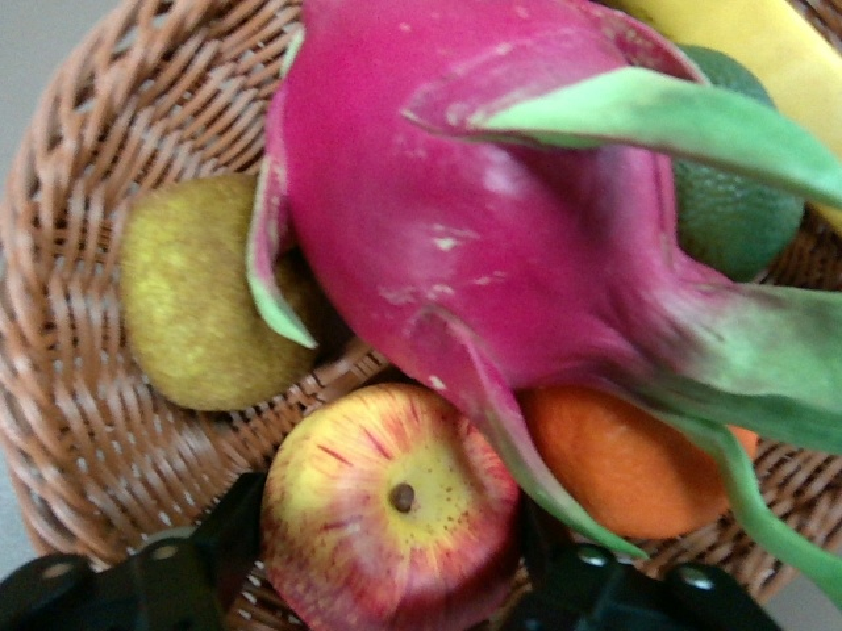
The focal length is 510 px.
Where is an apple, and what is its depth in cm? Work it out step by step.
Location: (390, 515)
Edge pixels: (263, 507), (517, 507)
Size in pixels = 517 - 263 = 254 px
Actual size ≈ 6.6 cm
Depth = focal length × actual size / size in pixels = 510 × 6.6 / 254 = 13.3 cm
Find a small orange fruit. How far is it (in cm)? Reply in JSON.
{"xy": [629, 467], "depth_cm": 13.3}
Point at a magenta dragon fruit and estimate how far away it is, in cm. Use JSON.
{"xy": [466, 176], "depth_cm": 9.6}
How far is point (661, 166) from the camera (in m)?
0.11
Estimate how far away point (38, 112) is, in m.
0.13
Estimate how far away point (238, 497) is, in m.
0.14
